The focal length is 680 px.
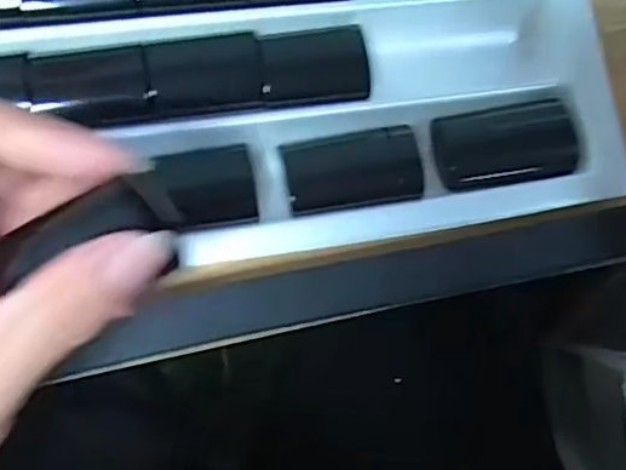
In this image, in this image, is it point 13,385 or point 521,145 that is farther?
point 521,145

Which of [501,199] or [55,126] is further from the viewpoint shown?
[501,199]

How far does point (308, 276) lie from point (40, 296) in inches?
5.29

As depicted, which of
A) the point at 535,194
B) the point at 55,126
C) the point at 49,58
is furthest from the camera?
the point at 535,194

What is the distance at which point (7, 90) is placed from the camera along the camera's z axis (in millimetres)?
267

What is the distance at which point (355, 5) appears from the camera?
0.30m

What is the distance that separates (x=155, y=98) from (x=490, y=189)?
0.489 feet

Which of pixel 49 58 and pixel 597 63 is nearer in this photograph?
pixel 49 58

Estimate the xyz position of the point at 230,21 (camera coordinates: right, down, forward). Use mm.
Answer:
(-35, -91, 289)

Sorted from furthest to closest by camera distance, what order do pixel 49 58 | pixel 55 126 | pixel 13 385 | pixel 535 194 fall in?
1. pixel 535 194
2. pixel 49 58
3. pixel 55 126
4. pixel 13 385

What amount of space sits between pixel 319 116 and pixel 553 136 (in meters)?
0.10

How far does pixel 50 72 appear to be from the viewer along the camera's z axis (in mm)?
273

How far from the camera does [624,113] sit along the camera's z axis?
330mm

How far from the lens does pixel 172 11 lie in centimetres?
28.4

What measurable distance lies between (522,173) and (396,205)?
58 millimetres

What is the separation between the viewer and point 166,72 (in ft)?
0.91

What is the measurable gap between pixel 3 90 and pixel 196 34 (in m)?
0.08

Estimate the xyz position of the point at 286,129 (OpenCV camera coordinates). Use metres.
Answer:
(-0.012, -0.046, 0.293)

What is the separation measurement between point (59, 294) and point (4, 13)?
16.3cm

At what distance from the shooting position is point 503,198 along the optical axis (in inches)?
11.85

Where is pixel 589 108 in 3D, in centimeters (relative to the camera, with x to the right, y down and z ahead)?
(12.2, -5.6, 31.0)

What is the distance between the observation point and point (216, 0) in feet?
0.94

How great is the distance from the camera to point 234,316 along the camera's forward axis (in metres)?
0.28
